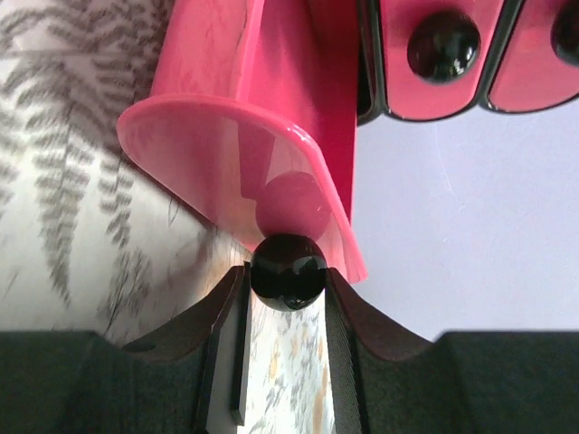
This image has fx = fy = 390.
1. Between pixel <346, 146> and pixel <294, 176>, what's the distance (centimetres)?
about 16.3 centimetres
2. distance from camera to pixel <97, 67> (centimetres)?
about 9.8 centimetres
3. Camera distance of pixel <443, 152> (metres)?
about 0.539 metres
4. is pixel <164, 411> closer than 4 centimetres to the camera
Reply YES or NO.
NO
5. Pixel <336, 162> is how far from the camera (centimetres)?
about 25.6 centimetres
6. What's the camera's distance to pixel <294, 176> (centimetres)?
about 10.3 centimetres
